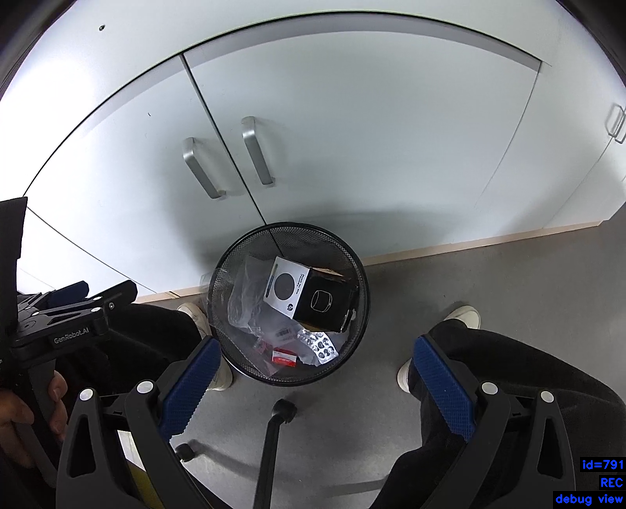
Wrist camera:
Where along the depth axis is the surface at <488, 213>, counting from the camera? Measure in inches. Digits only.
18.4
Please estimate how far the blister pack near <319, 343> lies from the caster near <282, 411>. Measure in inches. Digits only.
10.0
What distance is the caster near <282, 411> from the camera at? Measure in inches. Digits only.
20.7
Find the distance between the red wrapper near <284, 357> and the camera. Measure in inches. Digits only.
17.3
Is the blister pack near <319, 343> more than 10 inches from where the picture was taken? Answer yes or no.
Yes.
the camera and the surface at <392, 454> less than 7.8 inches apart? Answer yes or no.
No.
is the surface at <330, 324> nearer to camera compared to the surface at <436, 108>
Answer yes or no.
No.
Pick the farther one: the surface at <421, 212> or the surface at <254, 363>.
surface at <421, 212>
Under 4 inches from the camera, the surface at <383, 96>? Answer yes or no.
No.
